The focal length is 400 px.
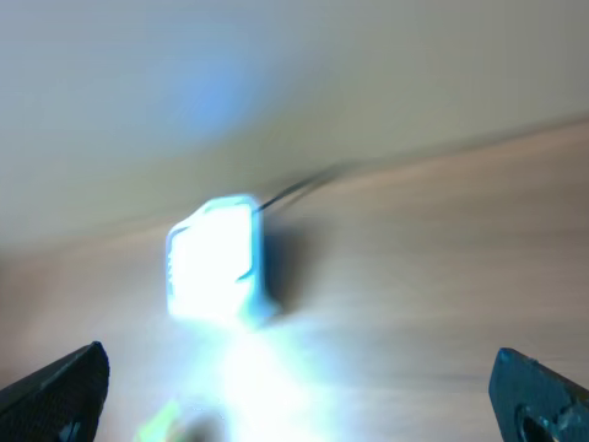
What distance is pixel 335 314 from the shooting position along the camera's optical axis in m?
0.422

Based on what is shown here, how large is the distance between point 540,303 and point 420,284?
0.103 m

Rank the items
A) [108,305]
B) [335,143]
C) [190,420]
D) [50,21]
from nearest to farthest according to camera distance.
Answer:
1. [50,21]
2. [335,143]
3. [190,420]
4. [108,305]

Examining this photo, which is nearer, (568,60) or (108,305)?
(568,60)

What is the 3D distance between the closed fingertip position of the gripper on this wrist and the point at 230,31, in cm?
26.7

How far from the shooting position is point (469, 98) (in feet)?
1.139

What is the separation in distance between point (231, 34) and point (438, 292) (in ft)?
0.953

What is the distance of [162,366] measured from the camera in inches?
19.95

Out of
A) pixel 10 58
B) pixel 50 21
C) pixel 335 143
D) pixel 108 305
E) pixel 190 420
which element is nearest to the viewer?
pixel 50 21

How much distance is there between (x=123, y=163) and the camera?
456mm

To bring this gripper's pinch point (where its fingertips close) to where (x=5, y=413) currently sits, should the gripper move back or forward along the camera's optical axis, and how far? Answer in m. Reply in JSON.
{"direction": "back", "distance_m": 0.031}

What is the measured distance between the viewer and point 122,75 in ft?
1.096

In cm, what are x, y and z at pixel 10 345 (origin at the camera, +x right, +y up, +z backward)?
(-49.0, -21.5, -68.7)

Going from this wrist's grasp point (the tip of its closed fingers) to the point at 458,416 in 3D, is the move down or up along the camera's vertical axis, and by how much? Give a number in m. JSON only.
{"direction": "down", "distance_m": 0.130}

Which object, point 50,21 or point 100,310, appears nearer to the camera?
point 50,21

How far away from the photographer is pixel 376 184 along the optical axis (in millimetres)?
461

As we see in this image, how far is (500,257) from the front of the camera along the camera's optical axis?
36.6 centimetres

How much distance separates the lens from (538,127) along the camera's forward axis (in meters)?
0.378

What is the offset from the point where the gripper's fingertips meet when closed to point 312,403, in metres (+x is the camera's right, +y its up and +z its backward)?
(0.017, -0.147, -0.301)

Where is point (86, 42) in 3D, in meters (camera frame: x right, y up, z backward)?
(-0.159, 0.137, -0.303)

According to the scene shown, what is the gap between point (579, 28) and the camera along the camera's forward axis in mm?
281

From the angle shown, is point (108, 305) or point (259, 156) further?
point (108, 305)

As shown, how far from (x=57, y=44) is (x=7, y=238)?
19.35 inches

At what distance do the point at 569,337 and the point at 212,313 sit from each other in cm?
32.8

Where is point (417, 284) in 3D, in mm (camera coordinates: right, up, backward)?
(122, -63, -393)

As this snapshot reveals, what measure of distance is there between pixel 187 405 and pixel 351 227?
0.283 m

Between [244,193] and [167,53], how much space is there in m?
0.227
